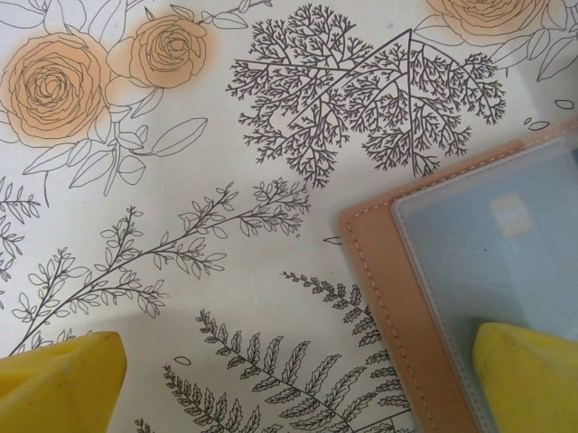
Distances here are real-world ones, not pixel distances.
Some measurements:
What's the distance between point column 262, row 401 and point column 191, row 225? No need to be exact. Tell me briefly.
roughly 6 cm

Is the gap between the camera and point column 191, row 225 smaller than 24 cm? Return a boolean.
True

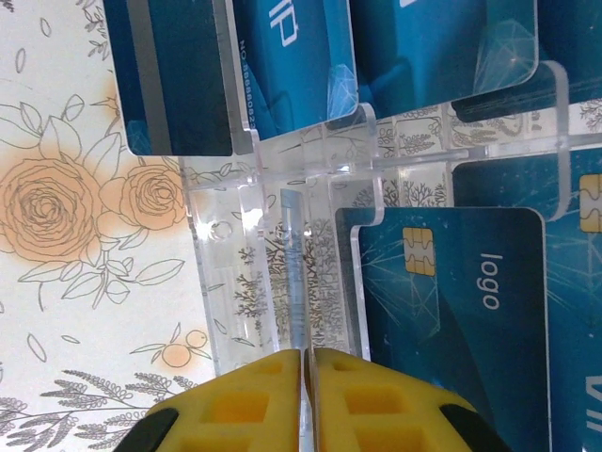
What's the distance between point column 278, row 201 and point column 512, row 244? No need to be exact. Tell me briefly.
roughly 9 cm

Is the gap between the camera and point column 47, row 169 smaller than 34 cm? Return a boolean.
True

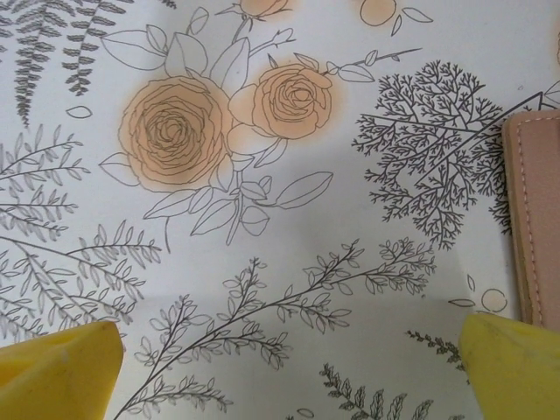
What's the distance between point column 469, row 282 and point column 296, row 345? No need to be exact. Tell me briefly.
roughly 6 cm

Is the gap between the camera and point column 5, row 120 smaller than 30 cm? Return a boolean.
True

